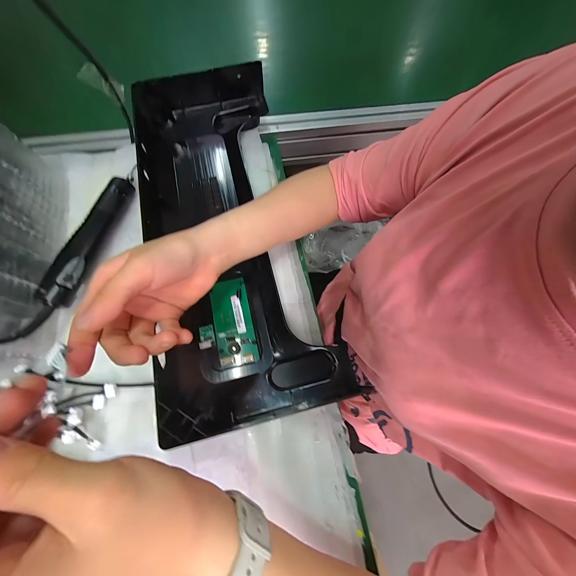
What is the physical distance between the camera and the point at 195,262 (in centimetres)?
21.4

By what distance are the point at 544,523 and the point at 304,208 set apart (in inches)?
12.51

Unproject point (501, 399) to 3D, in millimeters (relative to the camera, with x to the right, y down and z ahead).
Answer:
(138, 72, 162)

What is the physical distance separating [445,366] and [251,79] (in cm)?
48.8

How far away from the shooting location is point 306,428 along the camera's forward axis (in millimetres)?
283

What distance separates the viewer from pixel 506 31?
40.70 inches

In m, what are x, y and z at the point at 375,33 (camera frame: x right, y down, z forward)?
(0.345, -1.002, 0.992)

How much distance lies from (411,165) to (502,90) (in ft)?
0.246

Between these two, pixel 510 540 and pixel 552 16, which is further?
pixel 552 16

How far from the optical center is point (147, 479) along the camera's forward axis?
117 mm

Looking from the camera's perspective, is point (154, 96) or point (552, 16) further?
point (552, 16)

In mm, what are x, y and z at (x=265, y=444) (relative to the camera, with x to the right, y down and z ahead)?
(-24, 171, 275)

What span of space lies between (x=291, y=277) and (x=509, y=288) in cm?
23.6

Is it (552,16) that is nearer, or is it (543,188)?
(543,188)

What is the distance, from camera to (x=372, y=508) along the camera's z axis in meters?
0.852

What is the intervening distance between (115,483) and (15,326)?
0.300 metres

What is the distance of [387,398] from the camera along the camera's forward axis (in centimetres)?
25.2

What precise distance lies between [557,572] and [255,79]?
1.982ft

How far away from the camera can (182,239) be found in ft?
0.675

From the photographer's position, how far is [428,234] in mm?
213

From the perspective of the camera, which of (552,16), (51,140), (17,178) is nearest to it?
(17,178)

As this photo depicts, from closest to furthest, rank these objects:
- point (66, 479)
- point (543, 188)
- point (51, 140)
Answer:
point (66, 479)
point (543, 188)
point (51, 140)

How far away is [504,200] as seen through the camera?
16.6 centimetres
